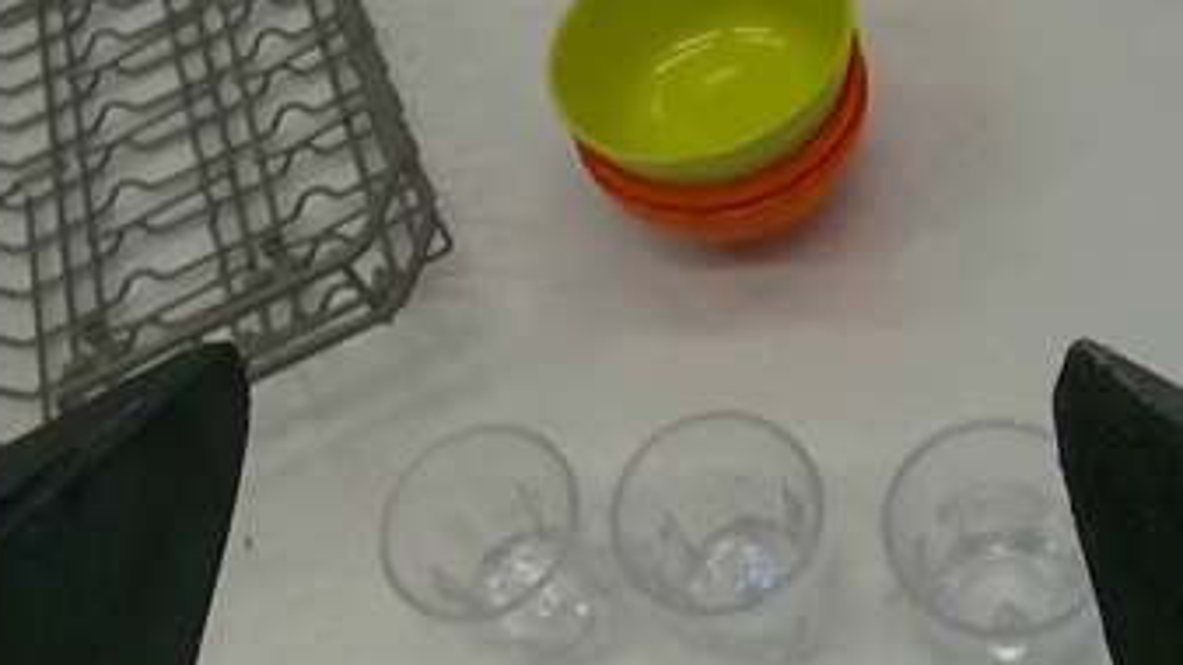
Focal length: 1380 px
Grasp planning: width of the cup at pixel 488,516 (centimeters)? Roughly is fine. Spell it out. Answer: Seven centimetres.
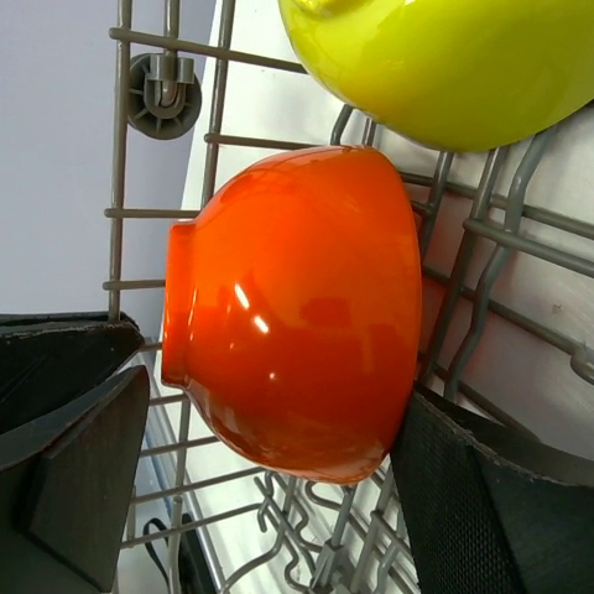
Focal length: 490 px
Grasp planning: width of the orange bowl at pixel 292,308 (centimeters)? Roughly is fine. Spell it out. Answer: Six centimetres.
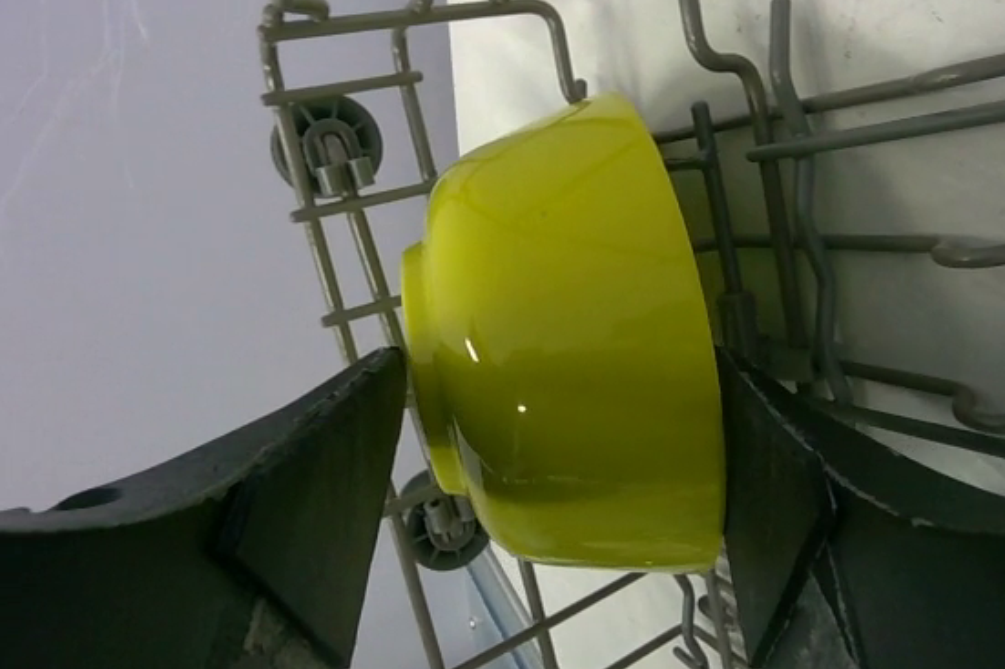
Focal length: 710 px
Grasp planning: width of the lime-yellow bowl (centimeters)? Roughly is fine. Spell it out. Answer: Five centimetres.
